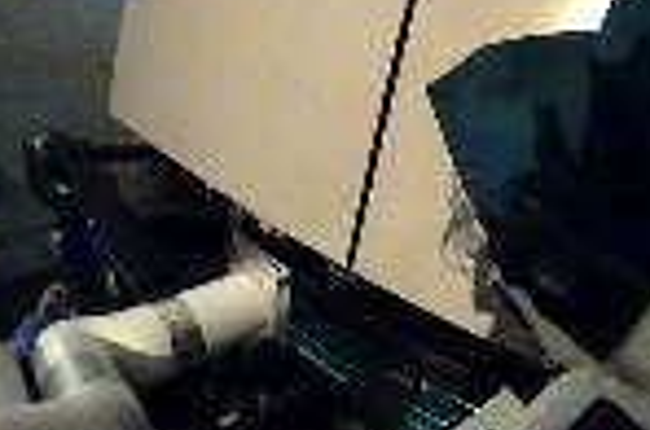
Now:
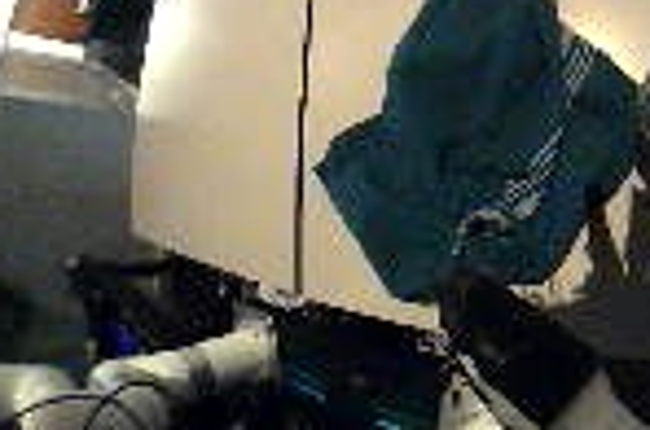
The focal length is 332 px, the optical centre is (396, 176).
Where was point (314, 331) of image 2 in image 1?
[340, 296]
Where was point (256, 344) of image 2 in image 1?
[259, 296]
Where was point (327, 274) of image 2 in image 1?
[406, 256]
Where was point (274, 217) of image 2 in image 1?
[326, 147]
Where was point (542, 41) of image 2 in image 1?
out of view
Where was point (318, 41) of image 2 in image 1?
out of view
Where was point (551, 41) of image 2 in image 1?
out of view
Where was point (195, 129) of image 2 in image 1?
out of view
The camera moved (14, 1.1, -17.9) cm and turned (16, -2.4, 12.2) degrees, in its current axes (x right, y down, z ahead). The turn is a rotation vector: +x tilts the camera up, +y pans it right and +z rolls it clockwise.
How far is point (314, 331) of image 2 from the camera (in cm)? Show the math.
In image 1: (340, 296)
Lens distortion: too large to triangulate
Depth by eye ≈ 51.8 cm
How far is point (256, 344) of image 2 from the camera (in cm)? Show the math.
In image 1: (259, 296)
Lens distortion: too large to triangulate
Depth by eye ≈ 55.5 cm
